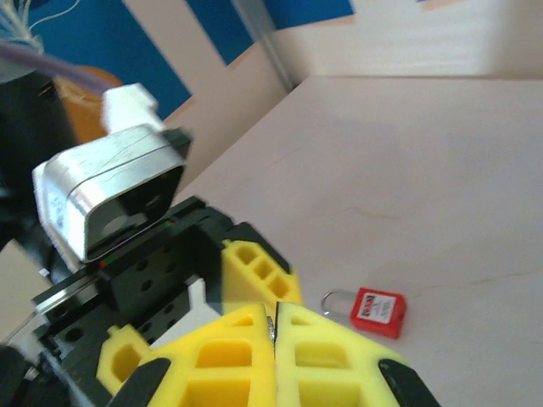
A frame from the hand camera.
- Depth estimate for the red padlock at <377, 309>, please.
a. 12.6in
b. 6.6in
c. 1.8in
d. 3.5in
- a
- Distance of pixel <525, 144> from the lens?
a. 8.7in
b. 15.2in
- b
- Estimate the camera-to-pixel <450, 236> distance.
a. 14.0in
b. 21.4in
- a
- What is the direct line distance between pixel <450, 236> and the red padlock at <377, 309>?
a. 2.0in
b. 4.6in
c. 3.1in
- b
